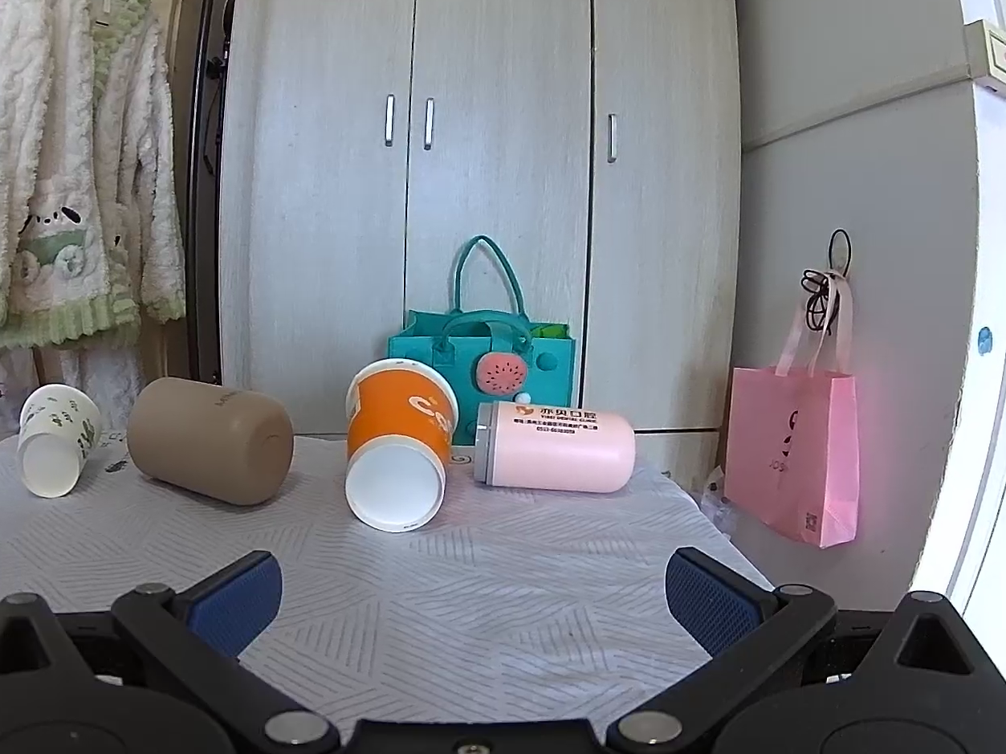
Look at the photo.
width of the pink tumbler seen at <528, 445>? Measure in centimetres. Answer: 5.7 cm
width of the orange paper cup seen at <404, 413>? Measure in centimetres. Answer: 6.3 cm
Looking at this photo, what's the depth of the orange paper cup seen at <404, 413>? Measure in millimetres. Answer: 373 mm
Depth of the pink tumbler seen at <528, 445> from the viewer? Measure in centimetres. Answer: 40.2 cm
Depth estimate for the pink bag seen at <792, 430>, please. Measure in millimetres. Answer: 858 mm
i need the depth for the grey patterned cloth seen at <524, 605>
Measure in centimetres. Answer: 27.9 cm
